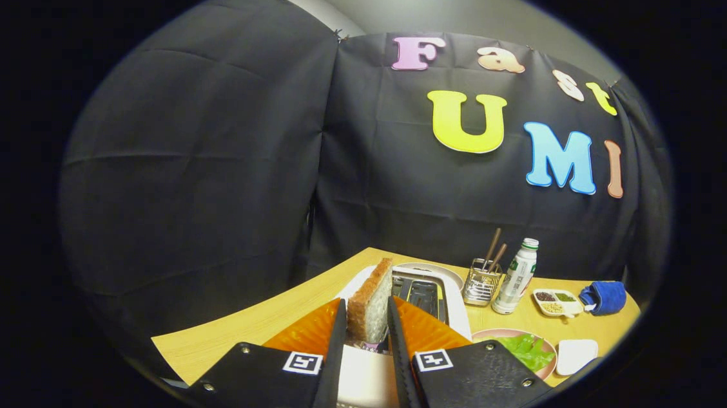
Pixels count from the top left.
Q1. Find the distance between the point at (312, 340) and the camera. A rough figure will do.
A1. The point at (312, 340) is at a depth of 81 mm.

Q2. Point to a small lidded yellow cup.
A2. No small lidded yellow cup in view, so I can't say.

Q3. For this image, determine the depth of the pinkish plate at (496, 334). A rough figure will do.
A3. Looking through the camera, the pinkish plate at (496, 334) is about 246 mm away.

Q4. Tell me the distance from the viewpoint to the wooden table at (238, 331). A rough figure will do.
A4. From where the picture was taken, the wooden table at (238, 331) is about 246 mm away.

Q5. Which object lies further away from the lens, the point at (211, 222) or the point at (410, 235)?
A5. Between the point at (211, 222) and the point at (410, 235), the more distant from the lens is the point at (410, 235).

